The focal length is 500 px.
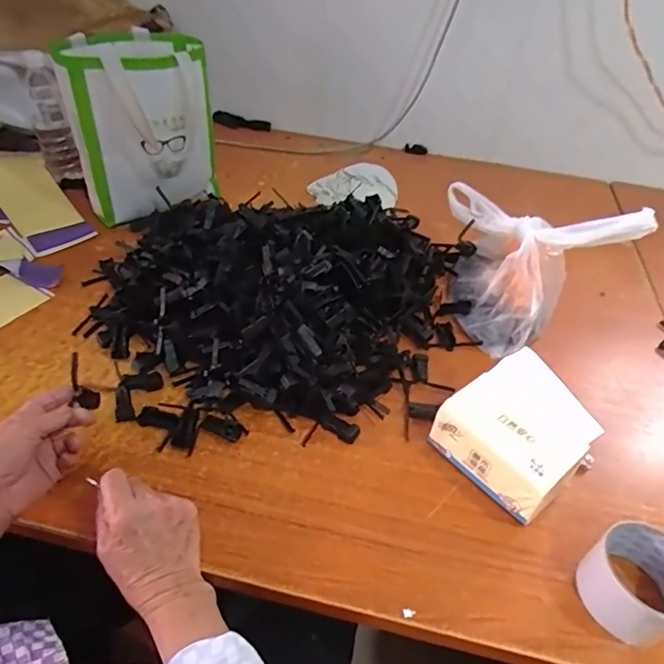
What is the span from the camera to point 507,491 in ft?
1.65

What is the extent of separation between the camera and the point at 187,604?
408 millimetres

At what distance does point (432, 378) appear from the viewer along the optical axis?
0.65 metres

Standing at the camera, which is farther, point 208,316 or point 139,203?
point 139,203

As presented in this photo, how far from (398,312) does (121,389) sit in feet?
1.19

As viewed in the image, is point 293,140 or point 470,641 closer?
point 470,641

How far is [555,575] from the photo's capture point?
0.47m

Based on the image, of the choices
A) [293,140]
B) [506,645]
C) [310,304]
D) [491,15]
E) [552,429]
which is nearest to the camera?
[506,645]

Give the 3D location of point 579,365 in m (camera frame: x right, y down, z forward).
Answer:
(0.338, 0.046, 0.691)

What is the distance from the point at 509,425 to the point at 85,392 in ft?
1.46

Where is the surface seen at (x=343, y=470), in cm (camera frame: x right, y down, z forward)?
(1.3, 15.0, 54.5)

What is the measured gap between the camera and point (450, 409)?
53.5 centimetres

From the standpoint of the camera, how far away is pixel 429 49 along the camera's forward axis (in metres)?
0.97

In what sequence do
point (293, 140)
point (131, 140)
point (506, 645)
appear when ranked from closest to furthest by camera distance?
point (506, 645) < point (131, 140) < point (293, 140)

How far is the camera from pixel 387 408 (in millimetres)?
602

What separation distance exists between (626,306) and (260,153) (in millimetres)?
734

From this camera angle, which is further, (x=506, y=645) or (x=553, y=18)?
(x=553, y=18)

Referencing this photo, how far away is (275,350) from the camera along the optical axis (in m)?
0.60

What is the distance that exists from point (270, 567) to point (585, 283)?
2.129 feet

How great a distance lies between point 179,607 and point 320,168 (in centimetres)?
87.8

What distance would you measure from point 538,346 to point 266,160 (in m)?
0.64

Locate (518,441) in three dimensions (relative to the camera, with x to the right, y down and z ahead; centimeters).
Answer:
(18.5, 10.9, 50.0)

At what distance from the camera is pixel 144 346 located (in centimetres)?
65.1
